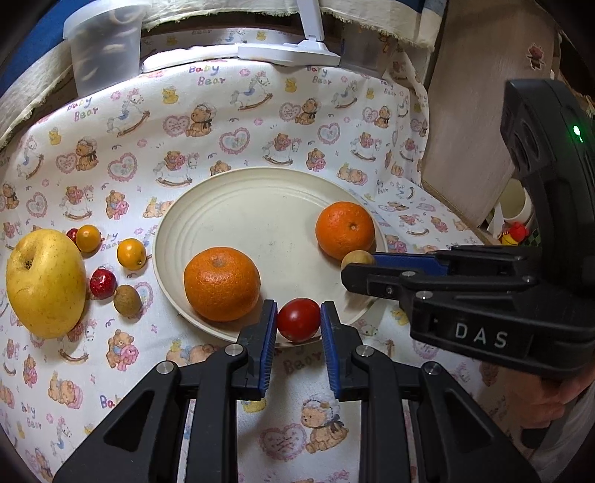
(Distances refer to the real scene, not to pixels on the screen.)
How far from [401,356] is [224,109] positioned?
283 mm

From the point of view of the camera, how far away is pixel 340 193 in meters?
0.237

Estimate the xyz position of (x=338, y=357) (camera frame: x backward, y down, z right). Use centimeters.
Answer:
(-7.7, 4.1, 1.6)

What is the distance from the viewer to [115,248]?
17.7cm

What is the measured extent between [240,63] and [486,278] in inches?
10.51

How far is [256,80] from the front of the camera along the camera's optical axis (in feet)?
0.627

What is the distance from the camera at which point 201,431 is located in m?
0.041

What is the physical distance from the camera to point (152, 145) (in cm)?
18.6

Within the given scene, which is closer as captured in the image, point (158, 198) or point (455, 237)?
point (158, 198)

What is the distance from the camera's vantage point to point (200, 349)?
0.135 metres

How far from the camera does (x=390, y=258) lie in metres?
0.147

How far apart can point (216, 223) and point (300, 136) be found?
16.0 centimetres

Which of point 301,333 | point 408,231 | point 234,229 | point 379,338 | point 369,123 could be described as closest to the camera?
point 301,333

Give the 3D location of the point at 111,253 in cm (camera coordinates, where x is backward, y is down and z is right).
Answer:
(-17.2, 0.5, -18.4)

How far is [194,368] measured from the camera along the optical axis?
71 mm

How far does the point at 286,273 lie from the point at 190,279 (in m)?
0.079

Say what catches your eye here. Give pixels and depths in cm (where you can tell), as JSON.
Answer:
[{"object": "small red fruit", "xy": [102, 282], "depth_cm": 13.4}, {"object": "small brown fruit", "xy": [127, 300], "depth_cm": 12.9}, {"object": "small red tomato", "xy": [298, 319], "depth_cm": 11.5}, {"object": "cream plate", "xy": [267, 185], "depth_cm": 24.6}, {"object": "yellow apple", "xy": [45, 282]}, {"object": "wooden board", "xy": [472, 129], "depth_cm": 24.7}]

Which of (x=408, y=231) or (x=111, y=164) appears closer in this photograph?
(x=111, y=164)
